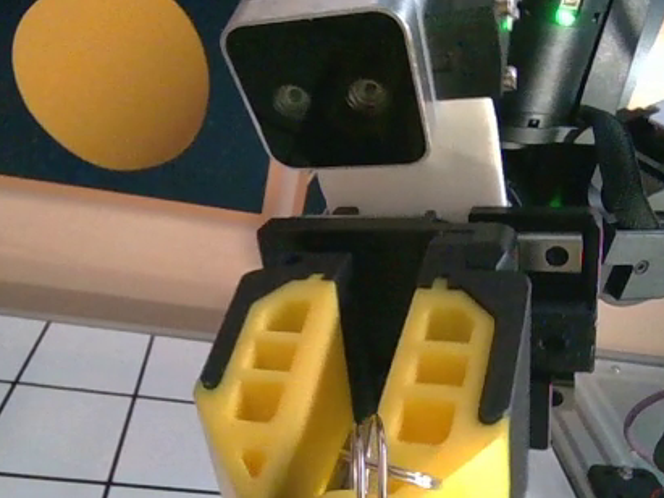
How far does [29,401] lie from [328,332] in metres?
0.474

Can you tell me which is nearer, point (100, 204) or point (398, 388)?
point (398, 388)

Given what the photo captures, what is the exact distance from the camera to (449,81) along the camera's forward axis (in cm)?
14.6

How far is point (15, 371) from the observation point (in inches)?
22.07

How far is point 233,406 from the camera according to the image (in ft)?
0.434

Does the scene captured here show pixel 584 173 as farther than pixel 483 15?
Yes

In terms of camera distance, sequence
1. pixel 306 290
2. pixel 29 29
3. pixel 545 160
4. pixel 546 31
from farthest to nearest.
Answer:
1. pixel 29 29
2. pixel 545 160
3. pixel 546 31
4. pixel 306 290

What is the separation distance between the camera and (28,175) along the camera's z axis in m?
0.651

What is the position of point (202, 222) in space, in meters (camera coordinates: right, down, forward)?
(-0.137, -0.027, 0.686)

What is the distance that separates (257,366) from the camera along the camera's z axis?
0.473 feet

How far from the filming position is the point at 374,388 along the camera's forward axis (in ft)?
0.586

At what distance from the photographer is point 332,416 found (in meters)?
0.143

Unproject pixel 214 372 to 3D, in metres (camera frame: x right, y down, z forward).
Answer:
(-0.026, 0.027, 0.139)

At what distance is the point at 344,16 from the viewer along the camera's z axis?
0.441 ft

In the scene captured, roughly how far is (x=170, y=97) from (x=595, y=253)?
21.03 inches

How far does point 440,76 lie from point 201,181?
1.789ft

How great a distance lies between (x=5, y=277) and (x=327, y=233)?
631 millimetres

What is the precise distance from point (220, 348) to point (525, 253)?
83 millimetres

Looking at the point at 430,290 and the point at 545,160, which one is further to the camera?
the point at 545,160

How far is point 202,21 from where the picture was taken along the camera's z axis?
0.598 m

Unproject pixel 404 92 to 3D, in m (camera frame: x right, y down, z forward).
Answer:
(0.016, -0.035, 0.146)

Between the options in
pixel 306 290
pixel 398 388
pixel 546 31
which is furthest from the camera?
pixel 546 31

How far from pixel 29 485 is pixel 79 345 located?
17.1 cm
